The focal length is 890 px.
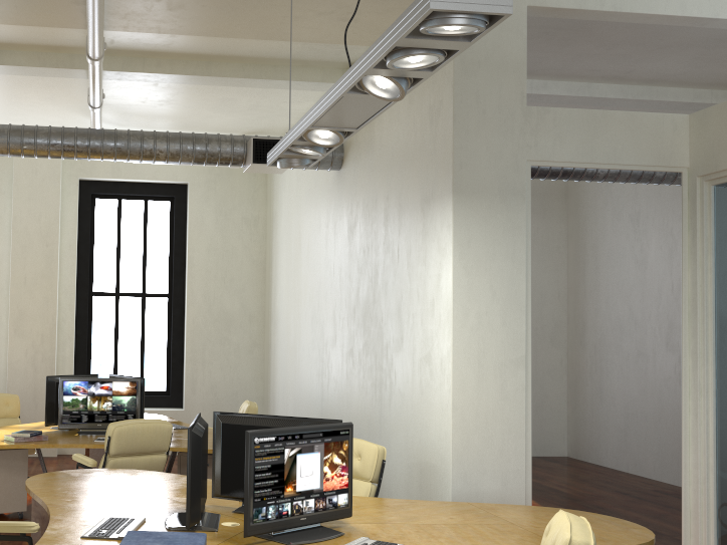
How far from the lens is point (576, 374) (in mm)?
14039

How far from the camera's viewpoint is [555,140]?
6699mm

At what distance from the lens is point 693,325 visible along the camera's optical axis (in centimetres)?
688

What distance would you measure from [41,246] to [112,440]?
5.71 meters

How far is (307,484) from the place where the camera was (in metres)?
4.54

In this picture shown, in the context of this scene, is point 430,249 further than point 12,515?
No

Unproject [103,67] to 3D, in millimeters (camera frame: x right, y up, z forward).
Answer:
(-2501, 1997, 8394)

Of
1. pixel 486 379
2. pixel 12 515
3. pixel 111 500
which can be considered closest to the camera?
pixel 111 500

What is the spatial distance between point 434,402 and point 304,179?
15.8 feet

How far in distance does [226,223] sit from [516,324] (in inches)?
282

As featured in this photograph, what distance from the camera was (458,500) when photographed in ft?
20.7

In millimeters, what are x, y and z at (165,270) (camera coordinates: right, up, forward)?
(-4630, 54, 20500)

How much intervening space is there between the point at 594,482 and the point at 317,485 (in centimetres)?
792

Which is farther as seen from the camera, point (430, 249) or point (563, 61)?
point (563, 61)

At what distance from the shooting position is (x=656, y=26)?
8.18m

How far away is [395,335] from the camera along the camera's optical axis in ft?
24.6

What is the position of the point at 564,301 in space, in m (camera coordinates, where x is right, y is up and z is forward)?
(3.01, -0.45, 14.37)

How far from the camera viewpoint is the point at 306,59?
28.7 feet

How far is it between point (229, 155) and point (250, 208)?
166 inches

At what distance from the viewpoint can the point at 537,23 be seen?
26.2ft

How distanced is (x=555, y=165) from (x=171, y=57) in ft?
12.9

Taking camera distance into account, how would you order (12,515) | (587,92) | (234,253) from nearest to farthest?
(12,515), (587,92), (234,253)

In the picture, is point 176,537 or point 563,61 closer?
point 176,537
